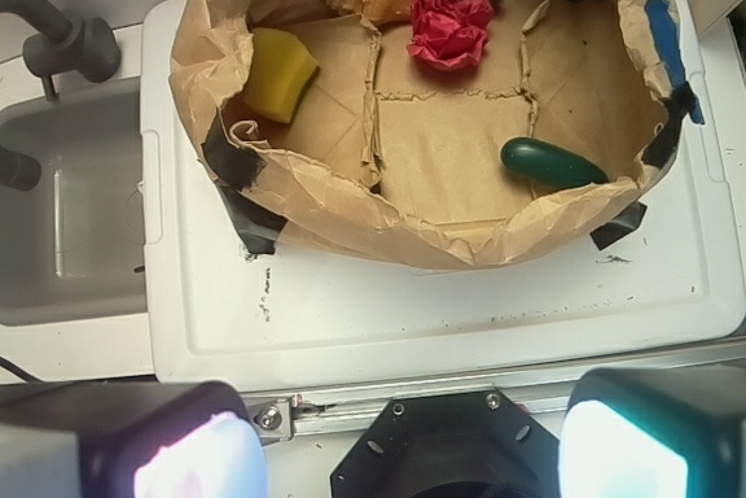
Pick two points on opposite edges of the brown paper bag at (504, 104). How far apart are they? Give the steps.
Real size: about 22.3 cm
Edges: (176, 104), (688, 104)
Size in the image = 688 - 176 = 512 px
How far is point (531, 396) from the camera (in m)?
0.277
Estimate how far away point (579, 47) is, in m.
0.288
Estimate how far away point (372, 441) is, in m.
0.263
